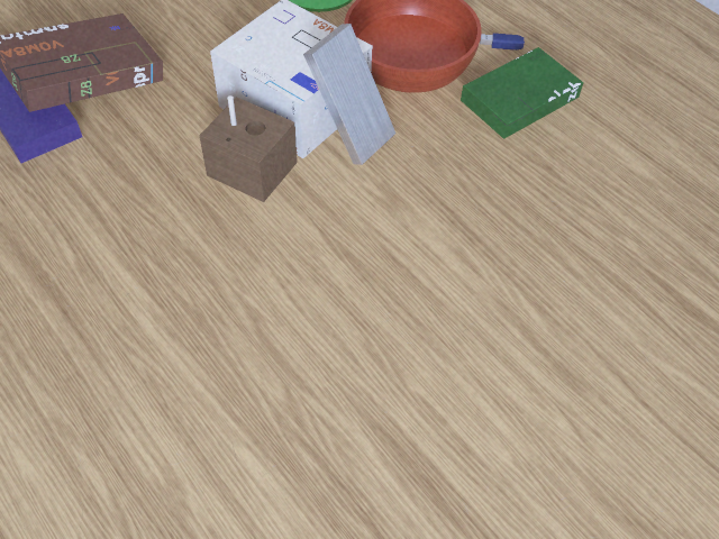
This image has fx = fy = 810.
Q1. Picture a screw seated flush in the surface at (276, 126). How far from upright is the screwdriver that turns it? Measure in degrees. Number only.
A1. 0

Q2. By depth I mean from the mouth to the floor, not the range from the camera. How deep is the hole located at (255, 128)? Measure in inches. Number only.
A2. 0.2

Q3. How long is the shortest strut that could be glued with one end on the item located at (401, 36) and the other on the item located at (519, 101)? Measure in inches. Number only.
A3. 0.6

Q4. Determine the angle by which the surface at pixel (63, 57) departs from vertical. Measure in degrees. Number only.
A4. 78

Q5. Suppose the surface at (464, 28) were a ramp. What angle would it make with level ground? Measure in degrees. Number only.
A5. 72

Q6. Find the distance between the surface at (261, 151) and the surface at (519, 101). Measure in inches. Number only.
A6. 9.9

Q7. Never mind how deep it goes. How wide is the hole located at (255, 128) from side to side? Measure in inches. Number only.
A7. 0.7

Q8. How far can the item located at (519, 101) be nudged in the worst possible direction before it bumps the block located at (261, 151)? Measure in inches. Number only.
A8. 6.9

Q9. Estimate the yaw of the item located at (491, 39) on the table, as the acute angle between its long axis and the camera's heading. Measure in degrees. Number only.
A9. 87

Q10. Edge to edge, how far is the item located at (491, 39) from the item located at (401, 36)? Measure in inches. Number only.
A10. 0.4

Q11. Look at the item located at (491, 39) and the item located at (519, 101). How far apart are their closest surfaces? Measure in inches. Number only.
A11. 0.8

